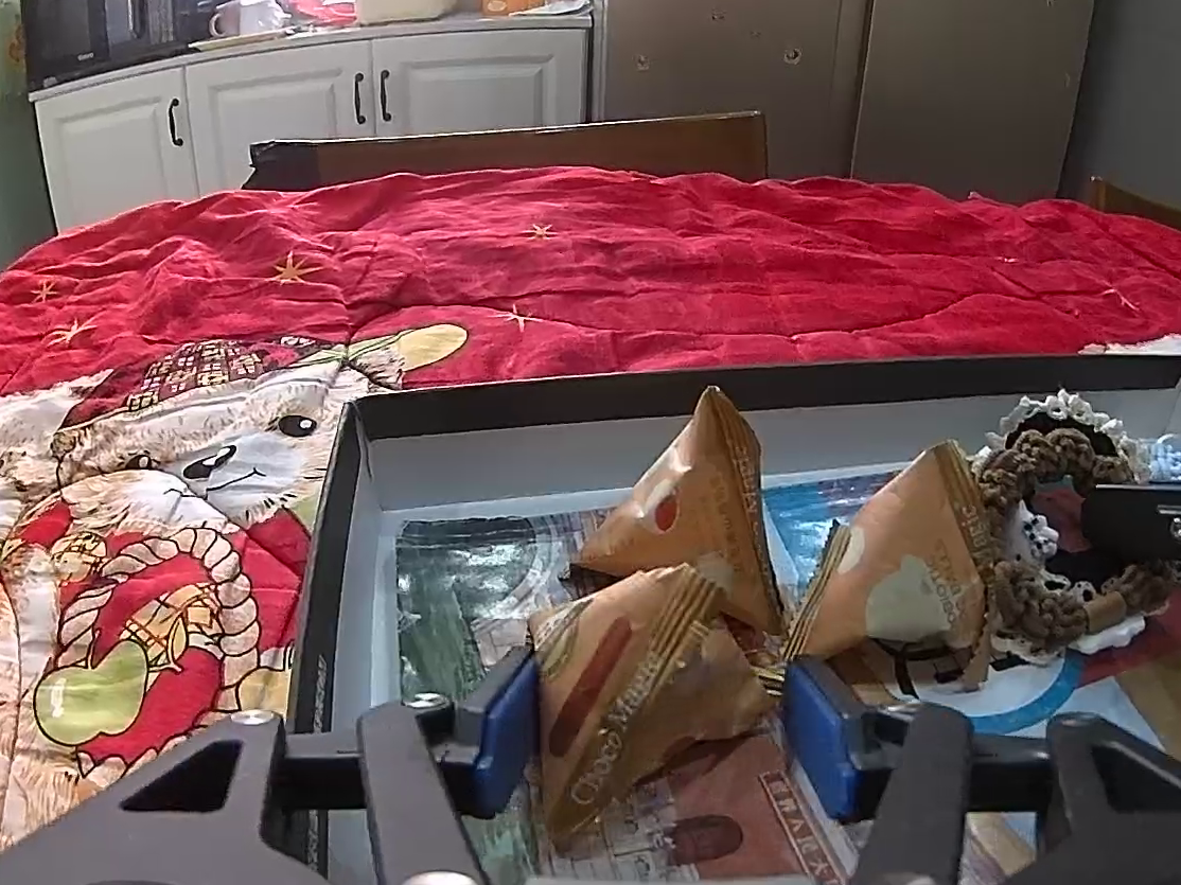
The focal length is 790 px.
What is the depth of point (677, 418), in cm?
23.3
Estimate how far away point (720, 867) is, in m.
0.143
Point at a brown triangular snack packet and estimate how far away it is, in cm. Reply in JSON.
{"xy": [897, 574], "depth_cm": 17.1}
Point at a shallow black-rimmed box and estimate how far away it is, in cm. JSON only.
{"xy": [438, 450], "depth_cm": 21.5}
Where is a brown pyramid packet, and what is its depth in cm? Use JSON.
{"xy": [644, 675], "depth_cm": 14.2}
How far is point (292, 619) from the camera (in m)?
0.194
